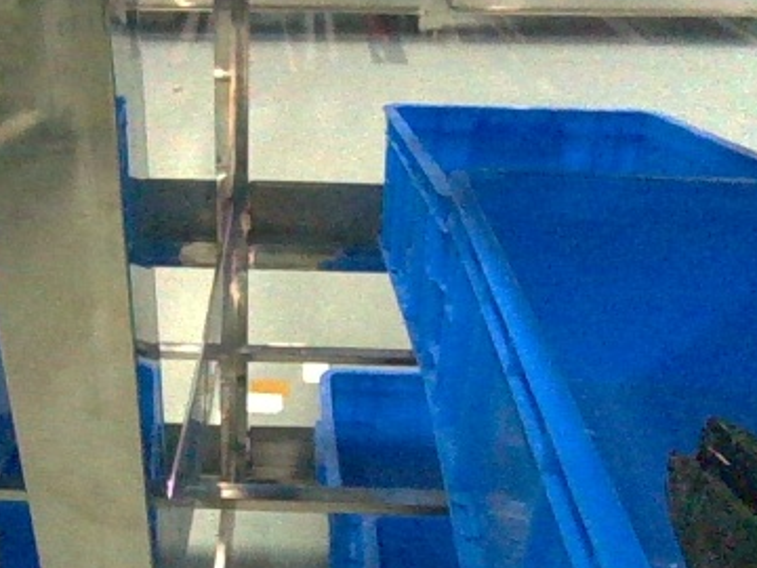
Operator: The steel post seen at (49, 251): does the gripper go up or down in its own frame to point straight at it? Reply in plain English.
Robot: Move the gripper down.
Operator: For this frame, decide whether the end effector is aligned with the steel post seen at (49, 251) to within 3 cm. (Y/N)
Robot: N.
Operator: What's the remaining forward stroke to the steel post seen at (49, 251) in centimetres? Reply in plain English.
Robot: Roughly 10.9 cm.
